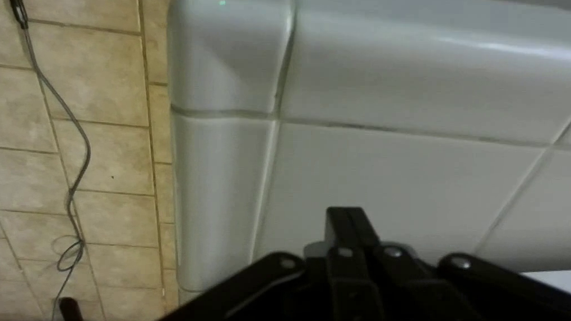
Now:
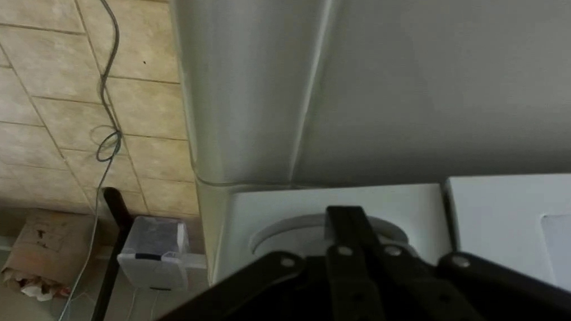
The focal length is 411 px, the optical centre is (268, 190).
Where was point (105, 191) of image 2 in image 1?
[61, 302]
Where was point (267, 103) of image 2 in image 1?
[229, 239]
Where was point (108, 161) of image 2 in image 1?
[68, 270]
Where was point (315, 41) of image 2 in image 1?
[255, 206]
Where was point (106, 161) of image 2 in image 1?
[66, 270]
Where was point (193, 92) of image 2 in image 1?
[182, 233]
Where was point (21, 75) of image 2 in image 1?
out of view
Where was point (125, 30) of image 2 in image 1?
[96, 150]
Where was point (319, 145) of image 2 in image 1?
hidden
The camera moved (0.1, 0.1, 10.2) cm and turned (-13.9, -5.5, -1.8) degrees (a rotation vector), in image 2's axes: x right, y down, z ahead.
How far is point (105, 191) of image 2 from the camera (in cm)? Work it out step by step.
Same point in image 1: (61, 302)
Lens distortion: small
Corrected for the turn = (61, 302) rotated by (13.9, 5.5, 1.8) degrees = (113, 192)
Disparity in x = 113 - 105 = 8 px, too small to triangulate
Depth ~ 201.0 cm
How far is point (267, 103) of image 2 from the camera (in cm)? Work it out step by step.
Same point in image 1: (229, 239)
Lens distortion: small
Corrected for the turn = (229, 239) rotated by (13.9, 5.5, 1.8) degrees = (269, 138)
Disparity in y = 138 - 103 = 35 px
Pixels from centre = 138 - 190 = -52 px
Depth = (focal length * move down - pixels from centre * move ahead) / disparity = (411 * 0.1 - (-52) * 10.2) / 35 = (41.1 - (-530.4)) / 35 = 571.5 / 35 = 16.3 cm
